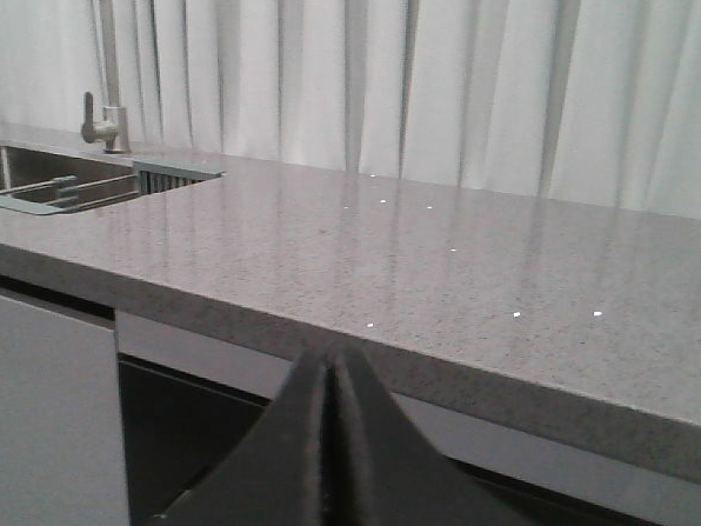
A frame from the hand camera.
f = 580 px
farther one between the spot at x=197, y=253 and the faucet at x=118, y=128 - the faucet at x=118, y=128
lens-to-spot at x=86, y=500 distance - 69.5 centimetres
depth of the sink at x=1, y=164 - 121.6 centimetres
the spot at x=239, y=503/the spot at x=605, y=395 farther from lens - the spot at x=605, y=395
